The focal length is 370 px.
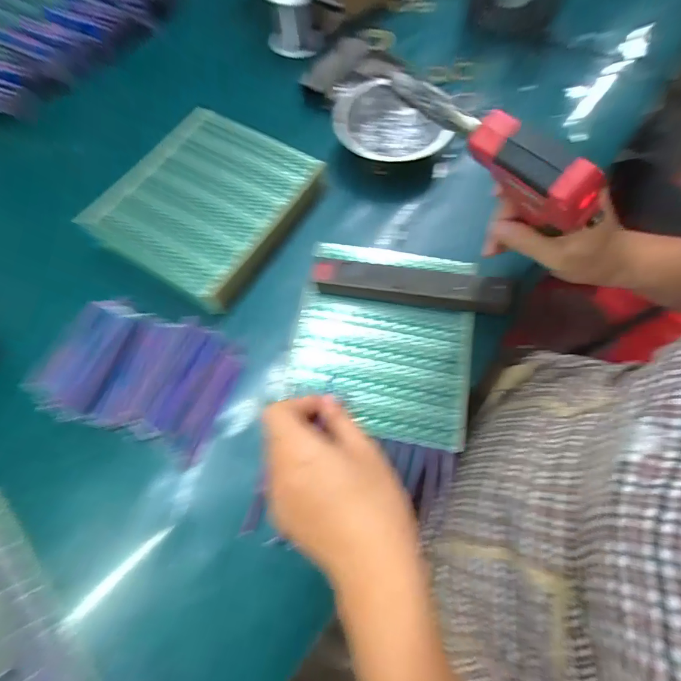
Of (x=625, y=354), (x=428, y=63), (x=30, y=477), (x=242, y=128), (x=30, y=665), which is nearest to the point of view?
(x=30, y=665)

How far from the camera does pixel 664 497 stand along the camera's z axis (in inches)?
6.89

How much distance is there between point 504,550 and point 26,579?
38.0 centimetres

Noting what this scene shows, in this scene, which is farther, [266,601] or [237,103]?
[237,103]

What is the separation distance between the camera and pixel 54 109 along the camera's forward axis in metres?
0.491

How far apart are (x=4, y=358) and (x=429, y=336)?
408 mm

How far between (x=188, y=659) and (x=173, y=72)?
0.694 meters

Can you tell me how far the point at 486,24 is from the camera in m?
0.500

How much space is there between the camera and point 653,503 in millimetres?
177

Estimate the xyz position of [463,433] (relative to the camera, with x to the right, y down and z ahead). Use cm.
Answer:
(10.7, 8.1, 32.4)

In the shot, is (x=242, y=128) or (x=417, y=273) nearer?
(x=417, y=273)

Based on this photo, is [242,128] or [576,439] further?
[242,128]

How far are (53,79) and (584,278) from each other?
2.206ft

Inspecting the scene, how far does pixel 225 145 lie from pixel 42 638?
46.4 centimetres

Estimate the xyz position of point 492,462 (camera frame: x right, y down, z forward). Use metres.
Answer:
(0.137, 0.110, 0.335)

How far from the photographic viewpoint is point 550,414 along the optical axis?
337 mm

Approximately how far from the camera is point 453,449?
1.048 feet

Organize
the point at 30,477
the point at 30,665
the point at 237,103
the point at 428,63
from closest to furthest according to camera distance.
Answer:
the point at 30,665
the point at 30,477
the point at 428,63
the point at 237,103

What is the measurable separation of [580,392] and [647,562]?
0.667 ft

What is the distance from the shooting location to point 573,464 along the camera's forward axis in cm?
27.5

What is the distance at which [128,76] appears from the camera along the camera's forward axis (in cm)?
52.2

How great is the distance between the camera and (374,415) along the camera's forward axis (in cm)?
33.1

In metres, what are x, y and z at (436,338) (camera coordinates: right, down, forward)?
(0.093, -0.002, 0.359)
